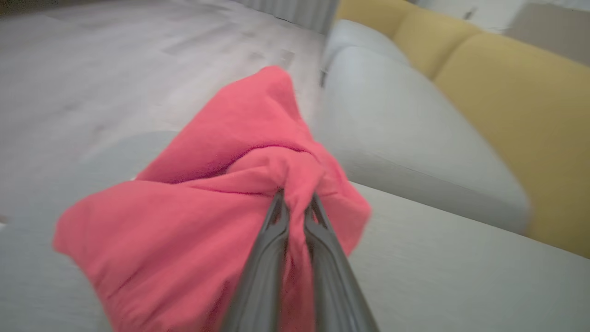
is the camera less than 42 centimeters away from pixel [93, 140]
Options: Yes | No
No
